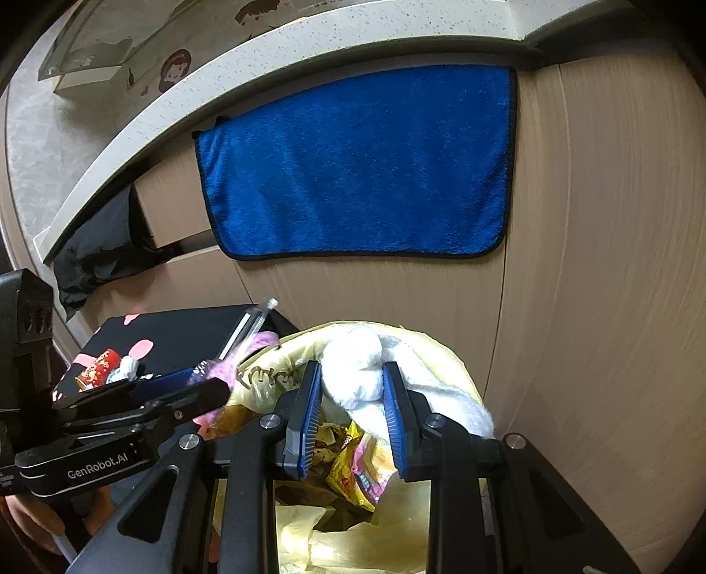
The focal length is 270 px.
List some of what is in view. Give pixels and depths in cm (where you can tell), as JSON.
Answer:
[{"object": "crumpled white tissue", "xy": [358, 371], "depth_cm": 11.5}, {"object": "wrapper", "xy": [260, 342]}, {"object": "yellow-lined bin", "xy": [424, 349], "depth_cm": 24.0}]

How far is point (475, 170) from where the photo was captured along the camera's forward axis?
238mm

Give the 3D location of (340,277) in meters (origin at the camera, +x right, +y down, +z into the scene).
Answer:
(-0.014, -0.029, 0.350)

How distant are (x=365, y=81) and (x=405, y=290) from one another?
0.255 m

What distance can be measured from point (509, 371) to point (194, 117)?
1.969 ft

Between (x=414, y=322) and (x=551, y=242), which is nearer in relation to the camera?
(x=551, y=242)

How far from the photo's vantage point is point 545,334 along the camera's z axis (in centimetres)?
27.8

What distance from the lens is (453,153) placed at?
234mm

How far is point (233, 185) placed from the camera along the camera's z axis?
29.1cm

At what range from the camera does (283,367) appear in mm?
265

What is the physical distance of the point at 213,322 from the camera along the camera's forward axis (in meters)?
0.371

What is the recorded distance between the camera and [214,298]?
1.357 ft

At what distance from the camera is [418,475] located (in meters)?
0.064

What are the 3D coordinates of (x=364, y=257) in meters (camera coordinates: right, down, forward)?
(0.016, -0.052, 0.330)

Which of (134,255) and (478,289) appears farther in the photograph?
(134,255)

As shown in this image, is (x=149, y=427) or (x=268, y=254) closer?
(x=149, y=427)

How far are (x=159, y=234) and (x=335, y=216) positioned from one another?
0.307 meters

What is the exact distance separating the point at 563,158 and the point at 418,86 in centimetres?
15.8
